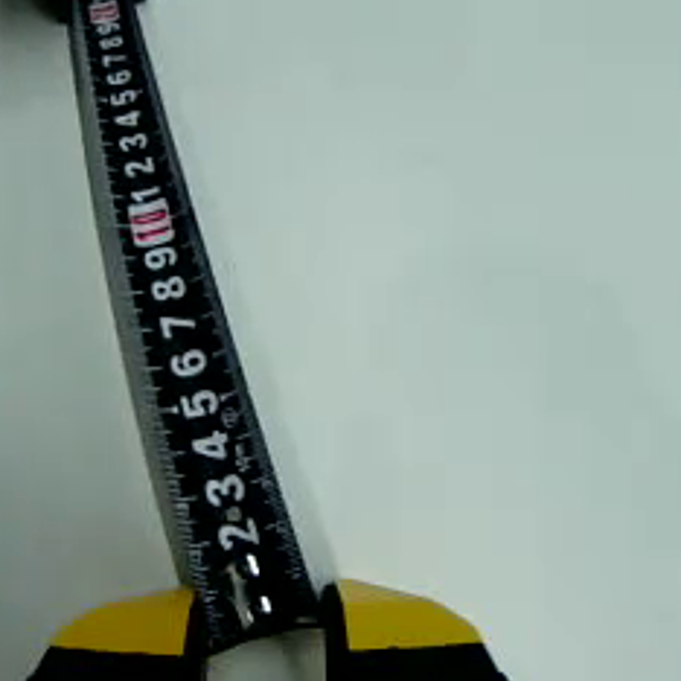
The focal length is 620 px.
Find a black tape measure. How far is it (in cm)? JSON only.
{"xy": [210, 467], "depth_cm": 12.7}
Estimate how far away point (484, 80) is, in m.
0.197
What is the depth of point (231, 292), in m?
0.161
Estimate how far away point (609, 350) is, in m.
0.151
